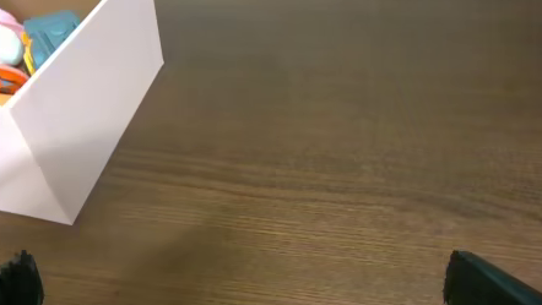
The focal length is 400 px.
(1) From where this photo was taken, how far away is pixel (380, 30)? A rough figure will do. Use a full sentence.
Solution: The range from the camera to pixel (380, 30) is 0.44 m.
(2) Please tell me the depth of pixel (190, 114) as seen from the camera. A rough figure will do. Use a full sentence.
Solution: Pixel (190, 114) appears at a camera distance of 0.33 m.
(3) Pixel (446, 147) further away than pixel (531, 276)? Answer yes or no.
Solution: Yes.
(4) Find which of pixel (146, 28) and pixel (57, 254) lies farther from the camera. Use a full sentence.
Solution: Checking pixel (146, 28) against pixel (57, 254), the farther from the camera turns out to be pixel (146, 28).
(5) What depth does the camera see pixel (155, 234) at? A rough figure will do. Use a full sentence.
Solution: By my estimate, pixel (155, 234) is 0.25 m from the camera.
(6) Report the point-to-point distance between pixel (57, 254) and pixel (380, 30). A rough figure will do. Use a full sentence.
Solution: The distance separating pixel (57, 254) and pixel (380, 30) is roughly 0.38 m.
